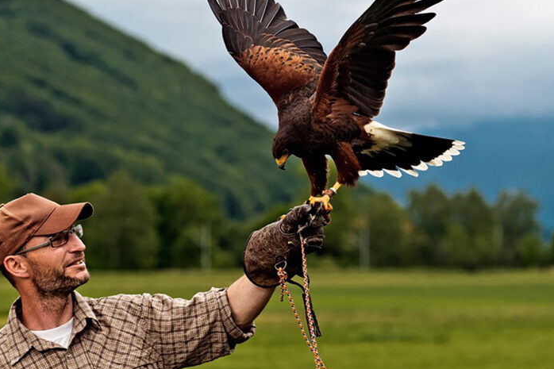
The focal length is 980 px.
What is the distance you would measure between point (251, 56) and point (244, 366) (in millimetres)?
25351

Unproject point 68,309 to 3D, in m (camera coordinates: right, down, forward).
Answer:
(-0.93, 0.56, 4.40)

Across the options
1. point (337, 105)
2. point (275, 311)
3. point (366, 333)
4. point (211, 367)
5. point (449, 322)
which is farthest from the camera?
point (275, 311)

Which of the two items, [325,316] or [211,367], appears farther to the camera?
[325,316]

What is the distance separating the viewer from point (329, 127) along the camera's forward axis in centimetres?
378

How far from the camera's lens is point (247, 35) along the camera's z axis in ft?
15.2

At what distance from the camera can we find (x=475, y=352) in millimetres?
32049

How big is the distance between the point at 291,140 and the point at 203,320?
1.10m

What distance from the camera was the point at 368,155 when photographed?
162 inches

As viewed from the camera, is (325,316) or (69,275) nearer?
(69,275)

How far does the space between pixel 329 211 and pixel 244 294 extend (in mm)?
735

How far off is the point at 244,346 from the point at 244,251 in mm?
31089

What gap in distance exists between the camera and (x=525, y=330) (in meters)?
39.6

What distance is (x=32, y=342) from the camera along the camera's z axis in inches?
168

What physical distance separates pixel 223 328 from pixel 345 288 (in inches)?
2862

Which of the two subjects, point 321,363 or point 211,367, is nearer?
point 321,363

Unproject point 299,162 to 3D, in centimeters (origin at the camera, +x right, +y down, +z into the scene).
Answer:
(10, -10, 440)

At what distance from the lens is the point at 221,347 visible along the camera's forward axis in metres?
4.47

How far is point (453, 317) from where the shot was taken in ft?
153

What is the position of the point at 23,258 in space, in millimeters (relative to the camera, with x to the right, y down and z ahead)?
(-1084, 316, 4222)

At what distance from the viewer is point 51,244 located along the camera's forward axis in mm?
4217

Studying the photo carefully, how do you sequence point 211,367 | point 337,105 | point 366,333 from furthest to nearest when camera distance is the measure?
point 366,333
point 211,367
point 337,105

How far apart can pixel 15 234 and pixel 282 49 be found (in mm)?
1402
